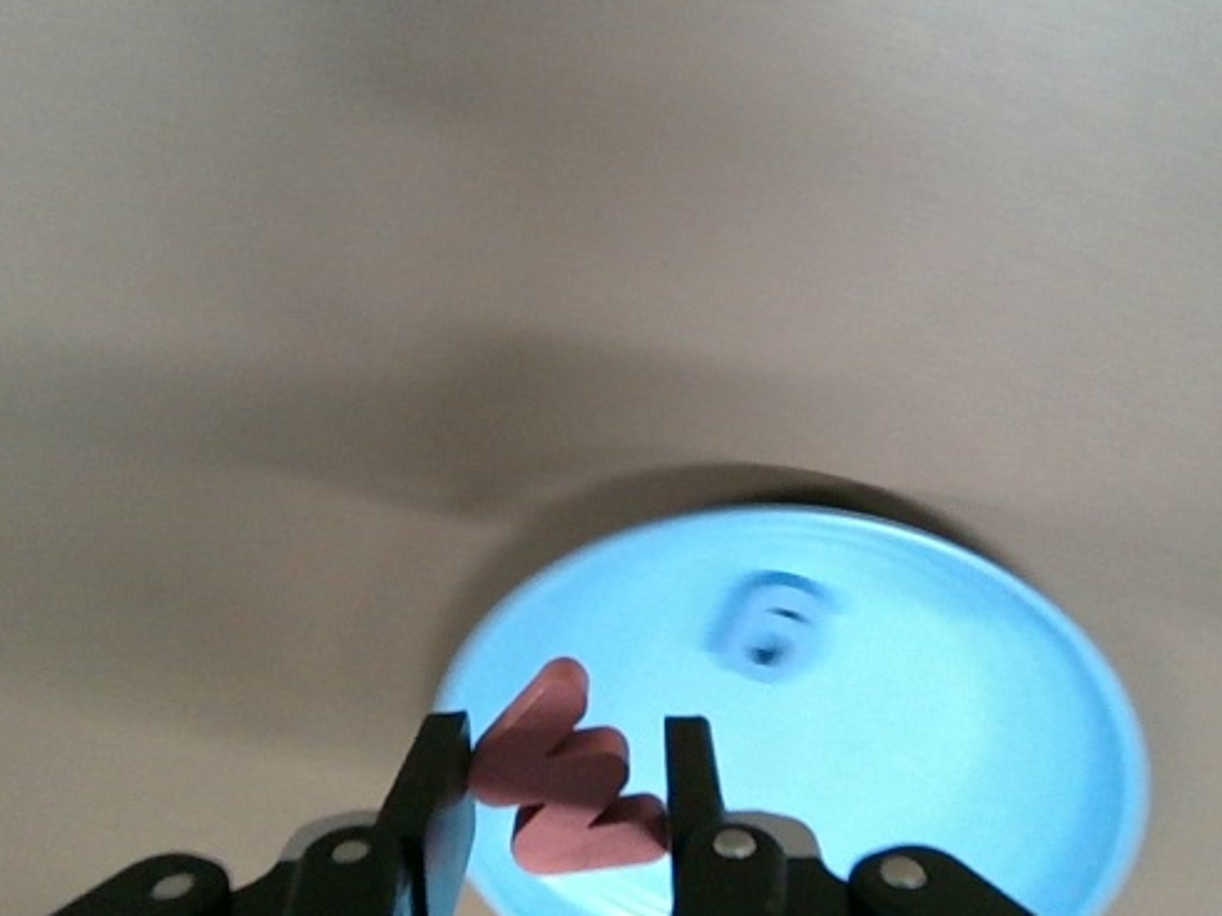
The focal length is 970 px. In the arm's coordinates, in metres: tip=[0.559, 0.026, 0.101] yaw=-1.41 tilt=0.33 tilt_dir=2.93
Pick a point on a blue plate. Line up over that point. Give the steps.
Blue plate: pixel (892, 693)
Going straight down, the gripper lands at: (566, 760)
Error right in the image ~ 0.075 m
Error up in the image ~ -0.069 m, after correcting for the viewing angle (in raw pixels, the point is above the landing spot)
Image right, in the arm's axes = (cos(yaw), sin(yaw)) = (cos(-1.41), sin(-1.41)) = (0.160, -0.987)
Image up, in the arm's axes = (-sin(yaw), cos(yaw)) = (0.987, 0.160)
Move = error right * image right + error up * image up = 0.075 * (0.160, -0.987) + (-0.069) * (0.987, 0.160) = (-0.056, -0.085) m
New position = tip + move = (0.559, 0.026) + (-0.056, -0.085) = (0.503, -0.059) m
Distance to move = sqrt((-0.056)**2 + (-0.085)**2) = 0.102 m
Lined up before the move (within 0.02 m)? 0.102 >= 0.02, so no
